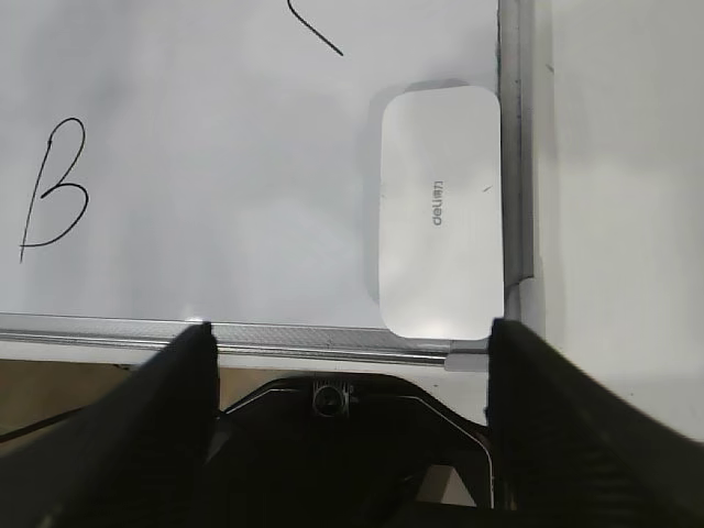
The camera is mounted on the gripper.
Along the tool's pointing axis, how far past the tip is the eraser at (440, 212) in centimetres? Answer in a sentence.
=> Depth-wise, along the approach, the eraser at (440, 212) lies in front of the fingers by 15.1 centimeters.
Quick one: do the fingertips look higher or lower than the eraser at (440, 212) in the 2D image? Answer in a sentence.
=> In the 2D image, the fingertips appear lower than the eraser at (440, 212).
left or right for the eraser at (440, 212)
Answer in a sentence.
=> The lateral correction needed for the eraser at (440, 212) is to the right.
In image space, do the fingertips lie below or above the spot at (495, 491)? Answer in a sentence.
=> The fingertips appear above the spot at (495, 491) in the photo.
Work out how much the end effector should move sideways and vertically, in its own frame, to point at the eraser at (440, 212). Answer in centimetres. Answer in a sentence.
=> The alignment correction needed for the eraser at (440, 212) in the gripper's frame is 4.8 centimeters to the right and 2.4 centimeters down.
